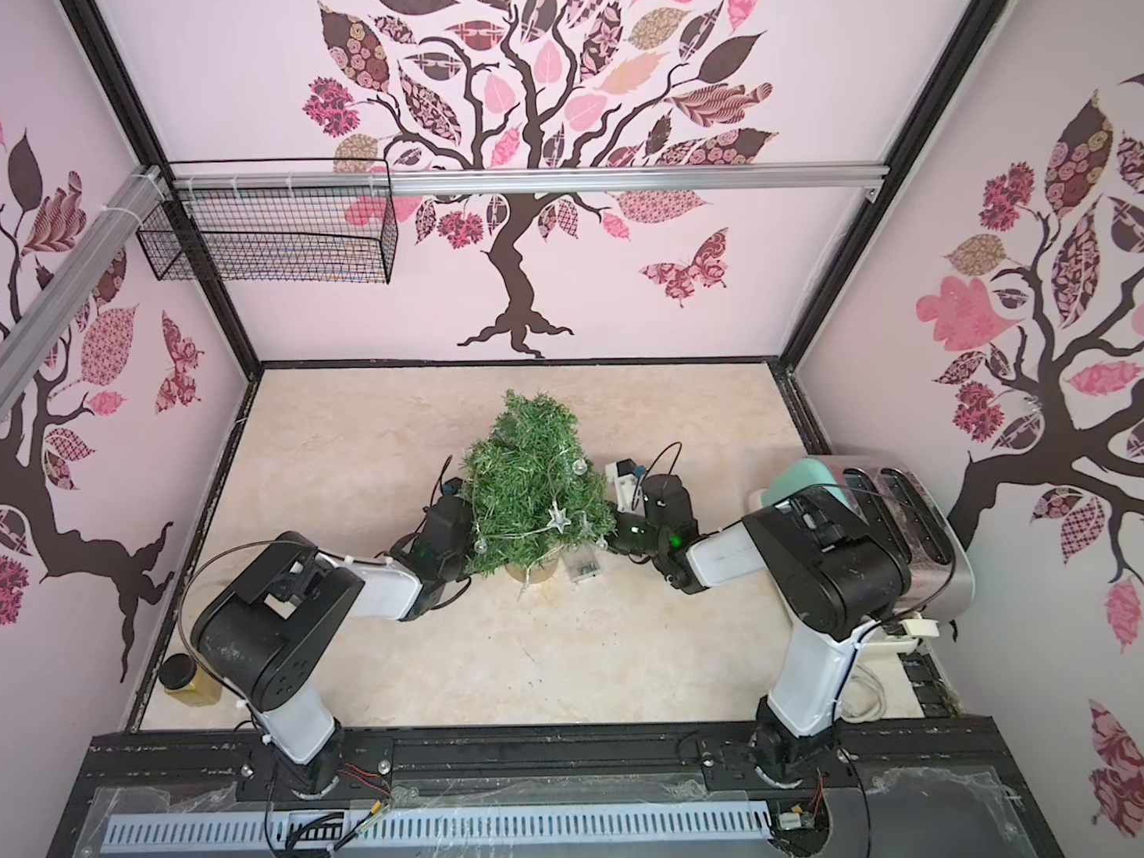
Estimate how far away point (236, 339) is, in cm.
118.8
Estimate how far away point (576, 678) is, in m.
0.826
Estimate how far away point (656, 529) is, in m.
0.799
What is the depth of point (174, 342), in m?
0.995
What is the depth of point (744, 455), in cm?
108.7
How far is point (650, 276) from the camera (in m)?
1.149
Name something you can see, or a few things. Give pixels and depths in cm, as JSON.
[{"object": "black wire basket", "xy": [350, 236], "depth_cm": 82.9}]
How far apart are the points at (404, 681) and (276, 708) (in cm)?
38.0
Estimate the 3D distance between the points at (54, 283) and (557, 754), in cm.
89.4
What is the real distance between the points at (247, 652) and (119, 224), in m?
0.654
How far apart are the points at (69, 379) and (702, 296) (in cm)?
109.9
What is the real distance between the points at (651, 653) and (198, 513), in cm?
83.6
